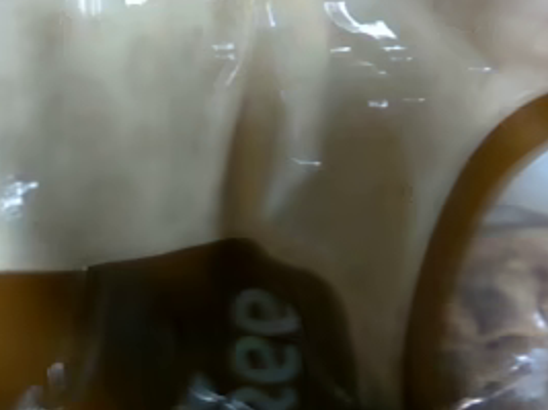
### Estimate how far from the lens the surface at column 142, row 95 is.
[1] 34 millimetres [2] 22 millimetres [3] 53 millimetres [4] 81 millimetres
[4] 81 millimetres

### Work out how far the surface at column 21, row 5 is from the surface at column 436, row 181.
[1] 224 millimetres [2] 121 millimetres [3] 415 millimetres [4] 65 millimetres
[4] 65 millimetres

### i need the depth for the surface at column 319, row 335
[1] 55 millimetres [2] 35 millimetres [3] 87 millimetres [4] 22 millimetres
[3] 87 millimetres

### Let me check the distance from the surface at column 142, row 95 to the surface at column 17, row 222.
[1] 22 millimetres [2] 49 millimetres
[1] 22 millimetres

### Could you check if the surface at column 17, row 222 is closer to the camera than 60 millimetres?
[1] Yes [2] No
[2] No

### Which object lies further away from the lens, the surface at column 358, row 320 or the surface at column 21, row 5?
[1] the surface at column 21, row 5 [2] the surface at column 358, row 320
[2] the surface at column 358, row 320

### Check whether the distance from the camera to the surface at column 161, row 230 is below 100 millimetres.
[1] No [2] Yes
[2] Yes

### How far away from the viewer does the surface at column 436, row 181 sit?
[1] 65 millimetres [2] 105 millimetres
[2] 105 millimetres

